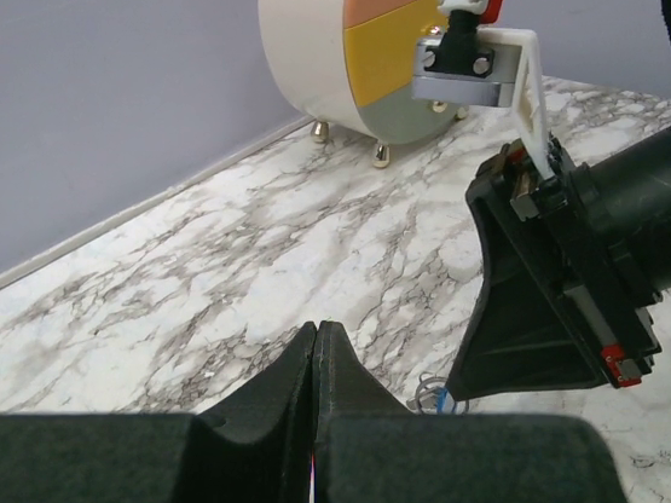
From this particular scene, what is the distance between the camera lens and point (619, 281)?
0.548 feet

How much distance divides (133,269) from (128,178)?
0.166 metres

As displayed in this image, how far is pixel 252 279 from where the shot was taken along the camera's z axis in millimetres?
480

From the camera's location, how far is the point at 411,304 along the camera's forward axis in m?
0.415

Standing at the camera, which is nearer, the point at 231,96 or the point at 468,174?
the point at 468,174

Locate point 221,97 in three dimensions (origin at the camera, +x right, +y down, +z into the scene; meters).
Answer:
(-0.159, -0.216, 0.676)

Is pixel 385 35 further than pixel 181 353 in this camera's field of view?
Yes

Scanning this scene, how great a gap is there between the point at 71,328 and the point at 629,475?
0.490 metres

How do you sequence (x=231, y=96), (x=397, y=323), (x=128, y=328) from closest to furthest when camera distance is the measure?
(x=397, y=323)
(x=128, y=328)
(x=231, y=96)

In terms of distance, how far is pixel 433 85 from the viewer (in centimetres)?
18.2

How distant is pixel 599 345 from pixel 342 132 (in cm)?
56.4

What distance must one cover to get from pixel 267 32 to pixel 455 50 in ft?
1.518

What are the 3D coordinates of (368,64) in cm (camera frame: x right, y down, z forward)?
(3.4, -19.3, 49.9)

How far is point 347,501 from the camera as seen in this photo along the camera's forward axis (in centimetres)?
2.9

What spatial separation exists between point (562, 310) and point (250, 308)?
317mm

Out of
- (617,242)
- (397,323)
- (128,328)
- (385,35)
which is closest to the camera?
(617,242)

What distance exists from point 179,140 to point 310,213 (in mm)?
242

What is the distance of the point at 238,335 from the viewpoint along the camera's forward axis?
1.393 feet

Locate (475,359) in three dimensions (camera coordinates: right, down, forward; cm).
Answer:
(7.0, 5.4, 23.1)

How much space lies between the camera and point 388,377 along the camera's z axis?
0.361 m

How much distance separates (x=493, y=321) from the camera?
0.716ft

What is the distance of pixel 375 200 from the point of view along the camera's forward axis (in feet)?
1.797

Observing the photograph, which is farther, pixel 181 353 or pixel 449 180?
pixel 449 180
